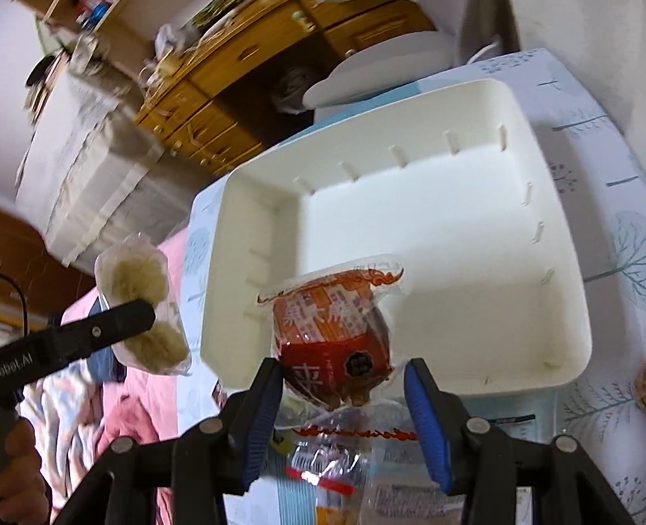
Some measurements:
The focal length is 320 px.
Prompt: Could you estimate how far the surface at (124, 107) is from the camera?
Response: About 43.5 inches

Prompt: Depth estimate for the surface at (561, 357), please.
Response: About 6.8 inches

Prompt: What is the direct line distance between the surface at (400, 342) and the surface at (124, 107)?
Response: About 59.9 inches

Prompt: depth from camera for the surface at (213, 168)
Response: About 54.9 inches

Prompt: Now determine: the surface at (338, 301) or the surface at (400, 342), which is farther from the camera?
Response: The surface at (400, 342)

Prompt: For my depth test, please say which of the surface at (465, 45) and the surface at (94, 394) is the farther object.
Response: The surface at (94, 394)

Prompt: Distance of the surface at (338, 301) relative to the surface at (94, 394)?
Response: About 50.1 inches

